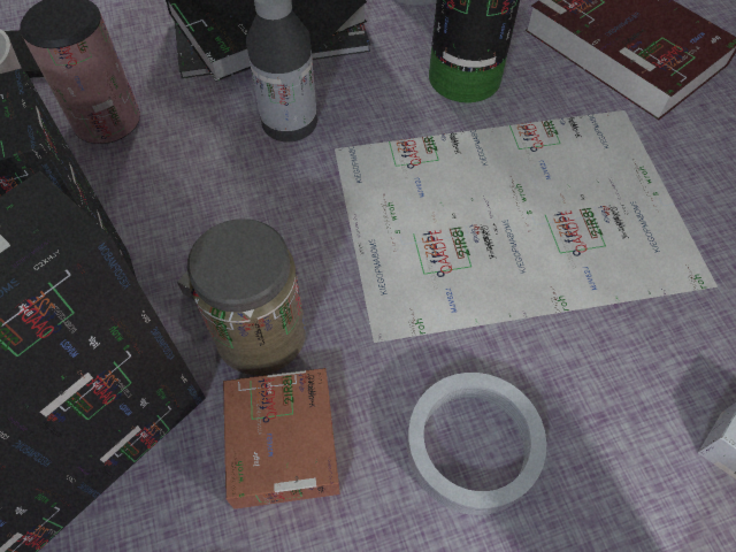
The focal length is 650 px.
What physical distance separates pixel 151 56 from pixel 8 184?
1.235 feet

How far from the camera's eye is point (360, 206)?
0.597 meters

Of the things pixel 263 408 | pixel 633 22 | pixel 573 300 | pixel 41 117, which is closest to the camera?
pixel 41 117

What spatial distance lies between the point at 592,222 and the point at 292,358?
0.295 meters

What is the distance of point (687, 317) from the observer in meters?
0.540

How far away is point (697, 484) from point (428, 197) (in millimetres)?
317

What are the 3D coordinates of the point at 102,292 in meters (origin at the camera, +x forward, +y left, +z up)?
(0.334, 0.136, -0.009)

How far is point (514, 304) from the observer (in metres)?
0.545

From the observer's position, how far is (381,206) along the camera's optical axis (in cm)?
59.7

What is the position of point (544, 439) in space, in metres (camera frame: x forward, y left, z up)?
(0.462, -0.125, -0.116)

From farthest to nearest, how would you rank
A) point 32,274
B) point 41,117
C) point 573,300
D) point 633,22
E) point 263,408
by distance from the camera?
1. point 633,22
2. point 573,300
3. point 263,408
4. point 41,117
5. point 32,274

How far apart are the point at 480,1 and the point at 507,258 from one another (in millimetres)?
223

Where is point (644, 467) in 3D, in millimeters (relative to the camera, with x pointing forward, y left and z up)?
(476, -202, -140)

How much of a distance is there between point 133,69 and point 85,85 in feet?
0.426

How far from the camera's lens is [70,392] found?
365mm

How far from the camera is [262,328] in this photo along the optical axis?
44.3cm

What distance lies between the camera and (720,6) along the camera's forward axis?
2.449 ft

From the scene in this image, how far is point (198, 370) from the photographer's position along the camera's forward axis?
0.514 m

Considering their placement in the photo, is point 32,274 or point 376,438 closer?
point 32,274

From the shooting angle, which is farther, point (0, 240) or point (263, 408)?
point (263, 408)

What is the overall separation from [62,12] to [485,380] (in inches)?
18.14

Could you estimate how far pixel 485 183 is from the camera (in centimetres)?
61.2
